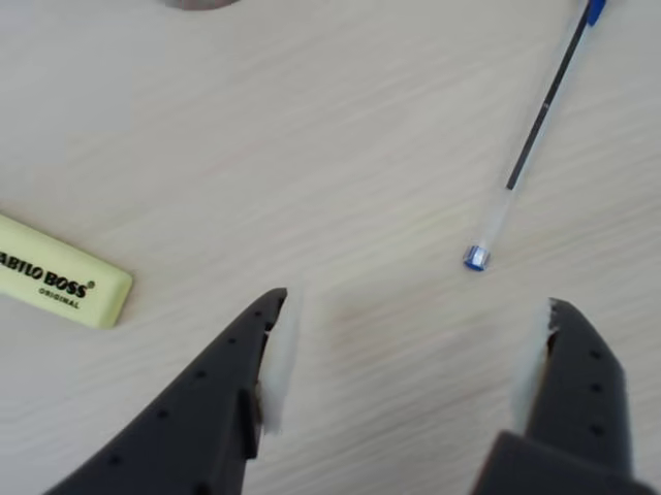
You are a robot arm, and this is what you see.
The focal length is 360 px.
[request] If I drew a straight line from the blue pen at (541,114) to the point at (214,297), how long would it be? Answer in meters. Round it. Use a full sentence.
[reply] The real-world distance between the blue pen at (541,114) and the point at (214,297) is approximately 0.17 m.
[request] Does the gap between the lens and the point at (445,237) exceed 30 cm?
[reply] No.
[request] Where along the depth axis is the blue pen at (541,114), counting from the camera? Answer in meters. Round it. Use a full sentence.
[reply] From the viewpoint of this photo, the blue pen at (541,114) is 0.16 m away.
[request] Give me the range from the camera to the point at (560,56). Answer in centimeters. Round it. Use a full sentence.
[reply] The point at (560,56) is at a depth of 16 cm.
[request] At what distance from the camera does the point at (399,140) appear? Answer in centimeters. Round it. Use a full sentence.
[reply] In camera coordinates, the point at (399,140) has a depth of 16 cm.
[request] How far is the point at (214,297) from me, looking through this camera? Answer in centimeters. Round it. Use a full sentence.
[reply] The camera is separated from the point at (214,297) by 17 cm.
